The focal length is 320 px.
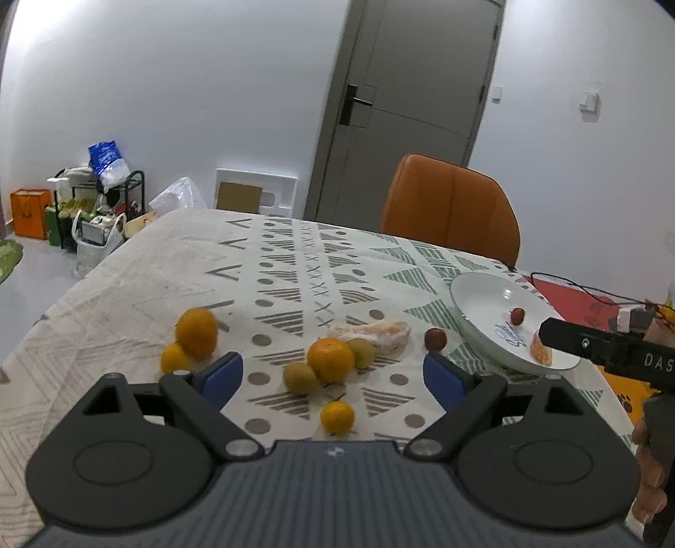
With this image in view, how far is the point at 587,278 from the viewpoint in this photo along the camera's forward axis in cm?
84.0

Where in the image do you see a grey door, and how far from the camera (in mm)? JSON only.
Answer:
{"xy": [404, 127], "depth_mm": 1569}

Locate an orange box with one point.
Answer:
(29, 213)

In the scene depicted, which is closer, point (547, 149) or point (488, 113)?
point (547, 149)

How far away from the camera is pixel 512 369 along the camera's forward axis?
1.001 feet

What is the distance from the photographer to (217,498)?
0.042 m

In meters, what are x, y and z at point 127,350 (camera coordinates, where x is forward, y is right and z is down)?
(0.223, -0.179, 0.060)

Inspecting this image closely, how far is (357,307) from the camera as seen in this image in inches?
13.82

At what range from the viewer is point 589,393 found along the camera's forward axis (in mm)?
289

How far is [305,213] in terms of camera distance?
178.1 centimetres

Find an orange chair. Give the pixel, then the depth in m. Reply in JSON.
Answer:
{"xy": [451, 210], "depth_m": 0.861}

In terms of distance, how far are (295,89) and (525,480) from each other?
175.8cm

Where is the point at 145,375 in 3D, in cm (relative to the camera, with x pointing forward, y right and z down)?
(20.9, -15.1, 7.5)

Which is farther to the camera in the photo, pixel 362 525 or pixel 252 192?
pixel 252 192

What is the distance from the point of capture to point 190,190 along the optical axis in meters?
1.481

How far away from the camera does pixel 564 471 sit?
0.042 metres

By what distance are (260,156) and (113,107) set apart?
3.367 ft

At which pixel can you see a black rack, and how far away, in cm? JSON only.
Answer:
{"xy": [104, 194], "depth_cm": 143.4}

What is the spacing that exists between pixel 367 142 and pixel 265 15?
37.25 inches

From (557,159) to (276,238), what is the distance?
1205 mm

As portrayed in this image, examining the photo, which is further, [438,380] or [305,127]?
[305,127]
